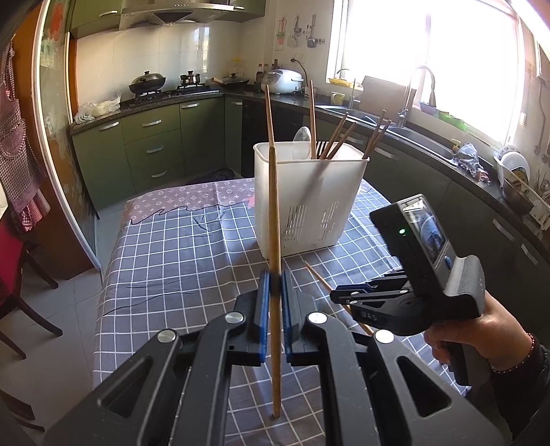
Estimate, in the real 3D scene, the distance from the point at (147, 140) to the point at (186, 253). [cm] Leave out the unit.
145.7

If you measured from the camera, would the point at (297, 253) or the point at (147, 140) be closer?
point at (297, 253)

Which is the closer of the two, the point at (413, 264) or the point at (367, 84)?
point at (413, 264)

what is distance of the point at (303, 187) to the camera
[cm] Leave out the unit.
24.3

What distance separates the point at (186, 253) from the camera? [cm] Leave out the unit.
31.0

depth of the point at (114, 132)
[cm] Leave out the unit.
109.9

